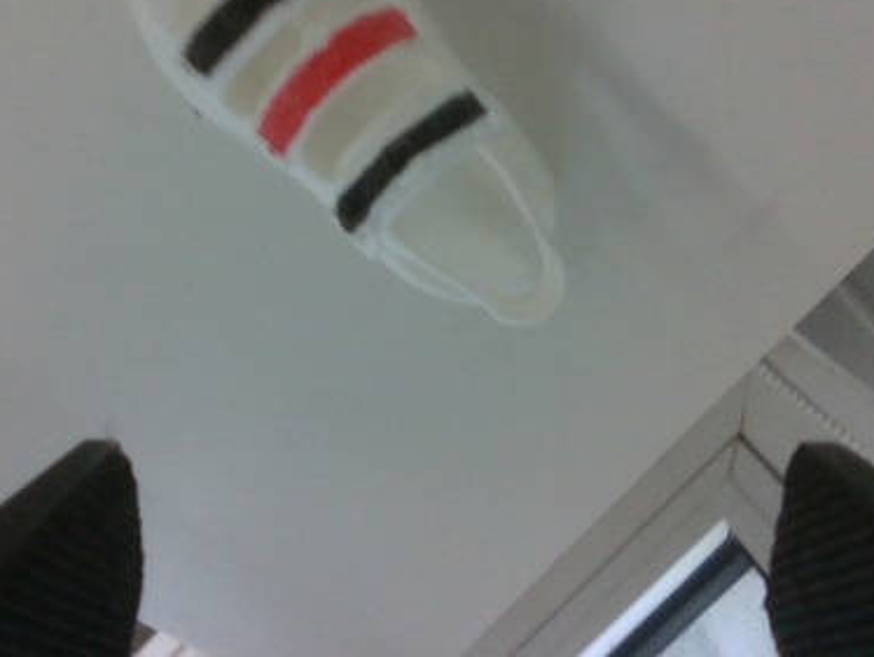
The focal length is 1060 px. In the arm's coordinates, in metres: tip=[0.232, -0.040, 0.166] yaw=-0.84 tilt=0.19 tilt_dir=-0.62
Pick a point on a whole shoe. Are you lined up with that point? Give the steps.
Whole shoe: pixel (337, 111)
Where the gripper would land: (336, 219)
Gap right in the image ~ 0.001 m
Gap up in the image ~ 0.023 m
Image right, in the arm's axes = (cos(yaw), sin(yaw)) = (cos(-0.84), sin(-0.84)) = (0.667, -0.745)
Image up, in the arm's axes = (-sin(yaw), cos(yaw)) = (0.745, 0.667)
Move = gap right * image right + gap up * image up = 0.001 * (0.667, -0.745) + 0.023 * (0.745, 0.667) = (0.018, 0.015) m
Goal = tip + move = (0.232, -0.040) + (0.018, 0.015) = (0.250, -0.025) m
Distance to move = sqrt(0.018**2 + 0.015**2) = 0.023 m
Lined up (within 0.02 m)? 0.023 >= 0.02, so no
